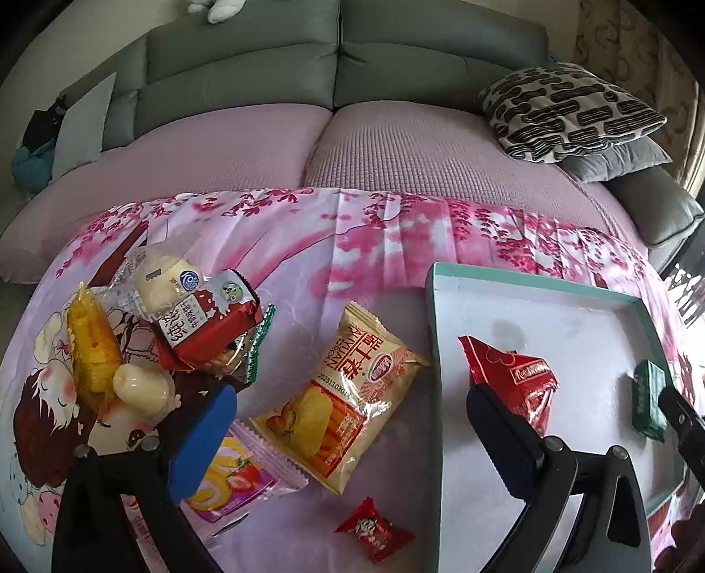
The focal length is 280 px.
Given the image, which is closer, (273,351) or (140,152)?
(273,351)

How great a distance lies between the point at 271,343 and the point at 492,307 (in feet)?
0.583

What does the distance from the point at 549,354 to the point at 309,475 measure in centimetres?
20.3

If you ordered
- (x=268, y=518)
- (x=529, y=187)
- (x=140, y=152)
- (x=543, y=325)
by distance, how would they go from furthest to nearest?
(x=140, y=152)
(x=529, y=187)
(x=543, y=325)
(x=268, y=518)

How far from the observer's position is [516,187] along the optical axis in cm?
35.8

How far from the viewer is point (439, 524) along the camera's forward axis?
0.093 meters

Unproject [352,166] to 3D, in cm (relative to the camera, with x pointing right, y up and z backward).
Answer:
(0.0, 17.9, -38.5)

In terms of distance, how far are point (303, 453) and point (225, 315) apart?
0.303ft

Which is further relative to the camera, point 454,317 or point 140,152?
point 140,152

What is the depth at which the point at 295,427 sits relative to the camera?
130 mm

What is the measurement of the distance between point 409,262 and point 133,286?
217mm

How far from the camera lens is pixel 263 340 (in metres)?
0.190

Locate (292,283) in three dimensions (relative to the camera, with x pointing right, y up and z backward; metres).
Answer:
(-0.049, 0.003, -0.223)

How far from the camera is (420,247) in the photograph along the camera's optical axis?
0.827ft

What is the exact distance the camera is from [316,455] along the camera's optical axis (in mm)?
125

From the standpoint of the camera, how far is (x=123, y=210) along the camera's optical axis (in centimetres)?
31.5

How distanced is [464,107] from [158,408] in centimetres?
94.8

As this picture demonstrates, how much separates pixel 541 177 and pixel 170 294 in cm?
54.6

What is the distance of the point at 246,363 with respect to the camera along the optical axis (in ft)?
0.565

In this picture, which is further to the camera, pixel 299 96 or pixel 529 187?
pixel 299 96

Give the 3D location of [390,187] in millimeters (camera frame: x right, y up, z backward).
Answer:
(50, 131, -347)

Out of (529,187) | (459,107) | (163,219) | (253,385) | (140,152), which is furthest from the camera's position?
(459,107)

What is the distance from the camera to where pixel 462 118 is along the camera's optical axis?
55.7 centimetres
